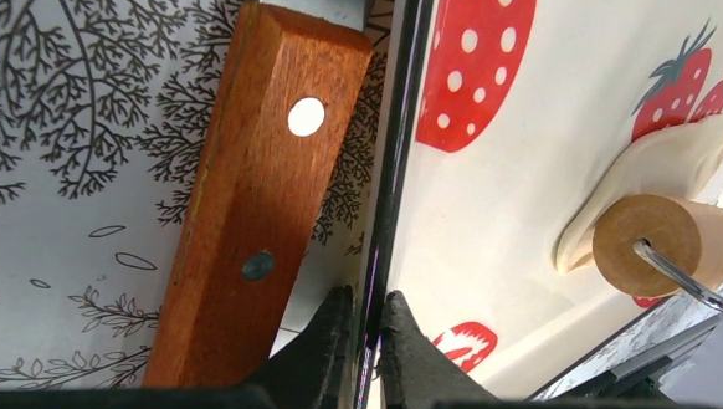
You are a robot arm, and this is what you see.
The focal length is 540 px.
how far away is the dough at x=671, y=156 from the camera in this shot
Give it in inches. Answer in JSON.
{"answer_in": 9.2}
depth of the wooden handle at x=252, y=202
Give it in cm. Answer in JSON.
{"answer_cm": 9.4}
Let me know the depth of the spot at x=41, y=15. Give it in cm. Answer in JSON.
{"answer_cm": 7.3}
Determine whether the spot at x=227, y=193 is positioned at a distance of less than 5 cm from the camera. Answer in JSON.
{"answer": false}
